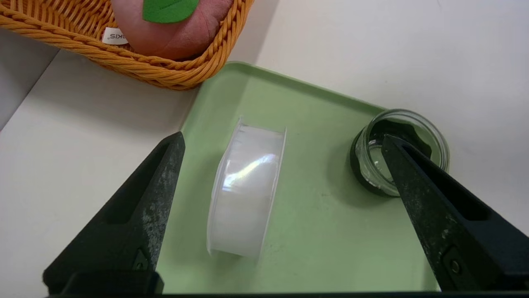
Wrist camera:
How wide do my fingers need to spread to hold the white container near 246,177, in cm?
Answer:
Roughly 3.6 cm.
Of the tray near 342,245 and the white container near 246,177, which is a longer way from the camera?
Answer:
The tray.
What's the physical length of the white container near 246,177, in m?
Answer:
Roughly 0.084 m.
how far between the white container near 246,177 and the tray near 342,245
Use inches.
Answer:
Roughly 5.5 in.
